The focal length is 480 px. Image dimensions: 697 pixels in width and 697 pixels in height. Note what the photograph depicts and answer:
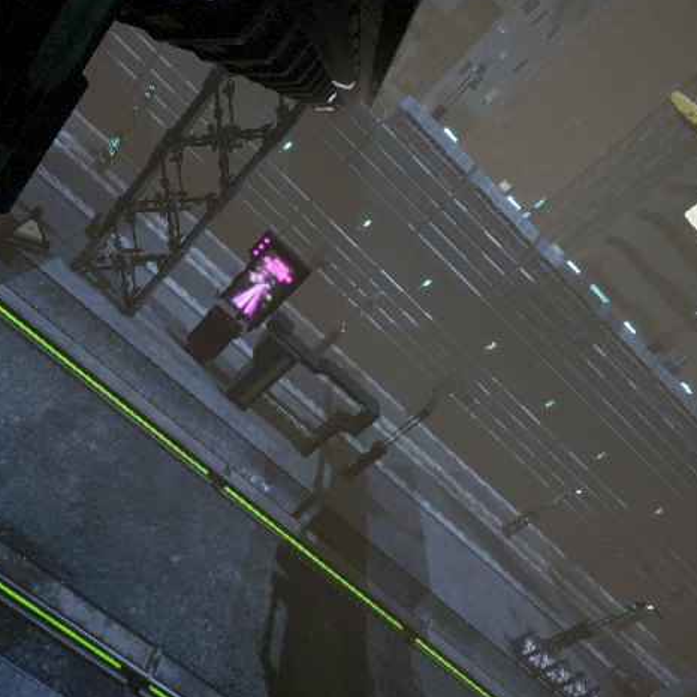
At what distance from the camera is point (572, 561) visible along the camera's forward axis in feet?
129

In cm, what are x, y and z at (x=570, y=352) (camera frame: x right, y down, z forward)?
(1411, 9, 3264)

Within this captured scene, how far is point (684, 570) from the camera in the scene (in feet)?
131

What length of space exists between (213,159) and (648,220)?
3588 cm

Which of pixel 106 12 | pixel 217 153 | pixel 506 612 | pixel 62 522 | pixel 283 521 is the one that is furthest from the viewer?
pixel 217 153

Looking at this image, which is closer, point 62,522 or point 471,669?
point 62,522

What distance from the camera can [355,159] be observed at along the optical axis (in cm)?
2771

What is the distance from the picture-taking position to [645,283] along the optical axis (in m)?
42.6

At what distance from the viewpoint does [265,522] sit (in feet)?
58.1

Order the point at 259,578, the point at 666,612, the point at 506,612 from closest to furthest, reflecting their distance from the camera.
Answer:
1. the point at 259,578
2. the point at 506,612
3. the point at 666,612

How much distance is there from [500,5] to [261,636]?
43235 mm

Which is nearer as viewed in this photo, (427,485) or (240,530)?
(240,530)

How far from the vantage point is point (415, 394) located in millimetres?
34507

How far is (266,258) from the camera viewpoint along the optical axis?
1765 centimetres

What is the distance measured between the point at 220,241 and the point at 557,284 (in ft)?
70.7

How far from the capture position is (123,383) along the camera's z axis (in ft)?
52.1

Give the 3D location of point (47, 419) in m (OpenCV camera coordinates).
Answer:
(-9.03, 2.10, 13.58)

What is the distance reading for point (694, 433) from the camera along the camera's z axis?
35463 millimetres

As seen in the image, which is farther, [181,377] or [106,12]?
[181,377]

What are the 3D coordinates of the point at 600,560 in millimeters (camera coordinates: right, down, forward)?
(19100, 16108, 40237)

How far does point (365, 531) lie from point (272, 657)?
694 cm

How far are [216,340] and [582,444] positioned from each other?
28.3m

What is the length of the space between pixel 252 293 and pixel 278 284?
3.75 ft
